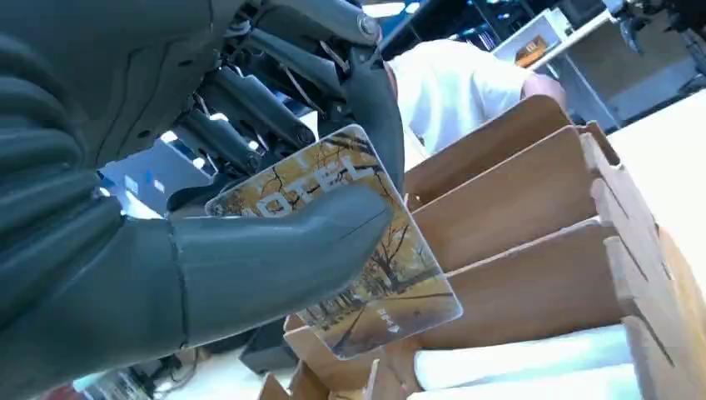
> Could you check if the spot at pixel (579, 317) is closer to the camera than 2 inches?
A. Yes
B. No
B
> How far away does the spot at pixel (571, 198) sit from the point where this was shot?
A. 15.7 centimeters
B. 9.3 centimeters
A
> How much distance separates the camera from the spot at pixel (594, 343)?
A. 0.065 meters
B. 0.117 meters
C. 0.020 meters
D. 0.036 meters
B
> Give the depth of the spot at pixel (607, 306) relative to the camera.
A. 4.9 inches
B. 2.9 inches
A
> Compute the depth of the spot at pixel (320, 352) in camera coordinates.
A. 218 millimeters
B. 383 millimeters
A
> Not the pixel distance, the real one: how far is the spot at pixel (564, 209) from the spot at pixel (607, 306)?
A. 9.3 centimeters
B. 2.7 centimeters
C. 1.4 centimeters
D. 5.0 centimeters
D
